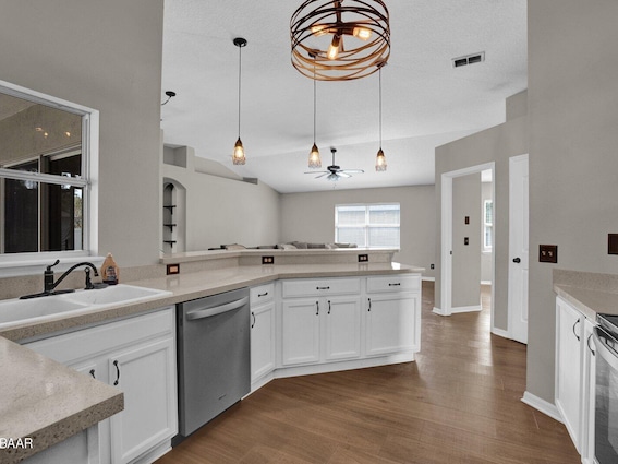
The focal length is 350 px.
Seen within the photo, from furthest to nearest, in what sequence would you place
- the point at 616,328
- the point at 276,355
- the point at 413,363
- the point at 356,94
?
the point at 356,94 → the point at 413,363 → the point at 276,355 → the point at 616,328

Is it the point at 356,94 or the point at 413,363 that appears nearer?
the point at 413,363

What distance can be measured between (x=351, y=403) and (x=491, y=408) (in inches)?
37.7

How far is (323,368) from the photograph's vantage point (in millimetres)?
3001

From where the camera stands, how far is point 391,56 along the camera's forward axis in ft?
11.1

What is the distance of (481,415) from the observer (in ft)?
7.76

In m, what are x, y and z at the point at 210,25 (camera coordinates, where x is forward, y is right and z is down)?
(2.84, -0.81, -1.70)

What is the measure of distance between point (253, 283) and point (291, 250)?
1028 millimetres

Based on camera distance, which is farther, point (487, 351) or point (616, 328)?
point (487, 351)

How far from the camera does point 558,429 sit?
2.20m

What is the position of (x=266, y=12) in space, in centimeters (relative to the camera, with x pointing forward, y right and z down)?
(269, -33, -170)

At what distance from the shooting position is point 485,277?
321 inches

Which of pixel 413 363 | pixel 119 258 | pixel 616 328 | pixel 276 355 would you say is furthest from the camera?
pixel 413 363

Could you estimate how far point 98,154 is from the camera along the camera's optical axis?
212 centimetres

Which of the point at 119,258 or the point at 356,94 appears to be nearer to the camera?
the point at 119,258

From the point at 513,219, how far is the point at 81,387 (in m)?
4.29

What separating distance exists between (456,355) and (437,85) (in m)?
2.96

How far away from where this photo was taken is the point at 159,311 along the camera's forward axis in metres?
1.80

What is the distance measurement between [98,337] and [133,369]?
0.27m

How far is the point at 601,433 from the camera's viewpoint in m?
1.53

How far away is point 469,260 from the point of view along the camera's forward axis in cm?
530

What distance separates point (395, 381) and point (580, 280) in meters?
1.49

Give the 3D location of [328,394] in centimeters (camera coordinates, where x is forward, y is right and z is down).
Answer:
(262, 14, 122)
